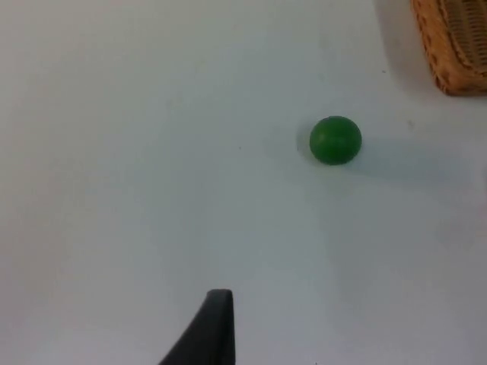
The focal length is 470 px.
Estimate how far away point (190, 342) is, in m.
0.089
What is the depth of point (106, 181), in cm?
39.2
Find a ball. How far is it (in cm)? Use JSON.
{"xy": [335, 140], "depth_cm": 39.2}
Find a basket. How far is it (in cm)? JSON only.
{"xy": [456, 46], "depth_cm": 42.2}
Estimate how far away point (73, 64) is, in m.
0.426
